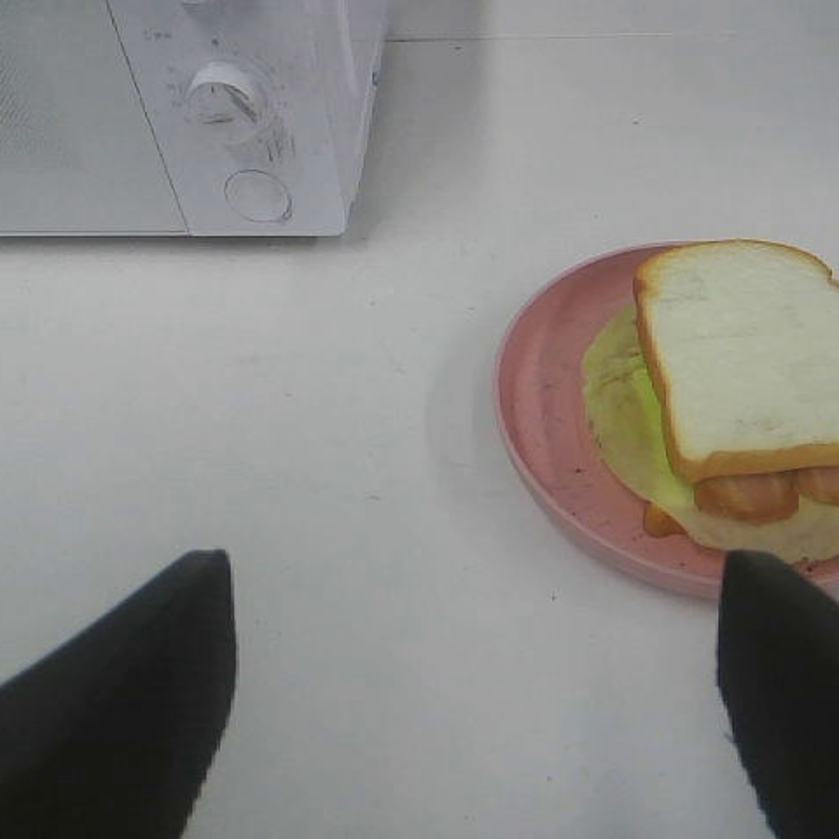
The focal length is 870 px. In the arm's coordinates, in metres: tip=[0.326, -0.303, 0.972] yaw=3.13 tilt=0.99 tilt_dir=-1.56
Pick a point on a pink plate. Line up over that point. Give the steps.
Pink plate: pixel (521, 402)
Where the gripper would land: below the picture
Error right in the picture ≈ 0.024 m
Error up in the picture ≈ 0.207 m
Picture right, in the arm's axes = (cos(yaw), sin(yaw)) = (cos(3.13), sin(3.13)) = (-1.000, 0.012)
Picture up, in the arm's axes = (-sin(yaw), cos(yaw)) = (-0.012, -1.000)
Move = error right · picture right + error up · picture up = 0.024 · (-1.000, 0.012) + 0.207 · (-0.012, -1.000) = (-0.026, -0.207) m
New position = tip + move = (0.326, -0.303) + (-0.026, -0.207) = (0.300, -0.510) m
Distance to move = √((-0.026)² + (-0.207)²) = 0.209 m
Lined up to begin with (within 0.02 m)? 0.209 ≥ 0.02, so no
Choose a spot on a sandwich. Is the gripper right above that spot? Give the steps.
Sandwich: pixel (775, 357)
Where the gripper would land: below the picture
Error right in the picture ≈ 0.137 m
Error up in the picture ≈ 0.199 m
Picture right, in the arm's axes = (cos(yaw), sin(yaw)) = (cos(3.13), sin(3.13)) = (-1.000, 0.012)
Picture up, in the arm's axes = (-sin(yaw), cos(yaw)) = (-0.012, -1.000)
Move = error right · picture right + error up · picture up = 0.137 · (-1.000, 0.012) + 0.199 · (-0.012, -1.000) = (-0.139, -0.197) m
New position = tip + move = (0.326, -0.303) + (-0.139, -0.197) = (0.187, -0.500) m
Distance to move = √((-0.139)² + (-0.197)²) = 0.241 m
Lined up (within 0.02 m)? 0.241 ≥ 0.02, so no
